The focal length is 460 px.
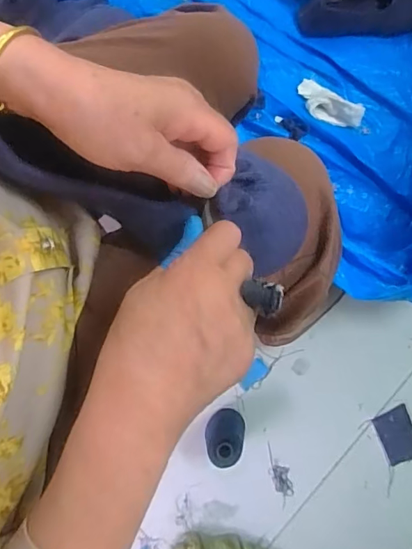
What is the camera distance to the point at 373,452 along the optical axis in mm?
844

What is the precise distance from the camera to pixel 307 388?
84.1cm

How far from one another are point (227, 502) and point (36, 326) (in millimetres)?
638

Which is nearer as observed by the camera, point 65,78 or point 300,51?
point 65,78

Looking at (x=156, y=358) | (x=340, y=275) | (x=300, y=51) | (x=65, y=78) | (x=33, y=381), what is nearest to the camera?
(x=65, y=78)

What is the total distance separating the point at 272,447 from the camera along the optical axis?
84.1 centimetres

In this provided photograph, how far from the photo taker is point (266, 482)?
0.845 meters

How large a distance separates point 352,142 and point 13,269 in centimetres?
70.8

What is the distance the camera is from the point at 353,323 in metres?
0.848

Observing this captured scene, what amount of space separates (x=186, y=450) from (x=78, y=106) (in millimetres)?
725

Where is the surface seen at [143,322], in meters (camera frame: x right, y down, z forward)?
(-0.035, 0.023, 0.270)

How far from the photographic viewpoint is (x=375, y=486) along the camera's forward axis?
851 mm

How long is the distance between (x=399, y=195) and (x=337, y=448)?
0.445 metres

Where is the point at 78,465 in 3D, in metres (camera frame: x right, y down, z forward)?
(-0.065, 0.094, 0.265)

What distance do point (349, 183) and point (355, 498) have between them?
1.752ft

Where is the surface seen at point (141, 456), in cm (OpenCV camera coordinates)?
(-3.2, 8.9, 26.1)

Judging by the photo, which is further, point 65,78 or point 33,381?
point 33,381

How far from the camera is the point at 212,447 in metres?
0.742

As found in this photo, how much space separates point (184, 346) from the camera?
26.9 centimetres

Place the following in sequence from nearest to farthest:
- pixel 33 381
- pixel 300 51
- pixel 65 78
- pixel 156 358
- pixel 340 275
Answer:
pixel 65 78, pixel 156 358, pixel 33 381, pixel 340 275, pixel 300 51

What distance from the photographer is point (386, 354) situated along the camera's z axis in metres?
0.839

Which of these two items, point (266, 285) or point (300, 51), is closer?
point (266, 285)

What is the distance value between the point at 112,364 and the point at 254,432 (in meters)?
0.621
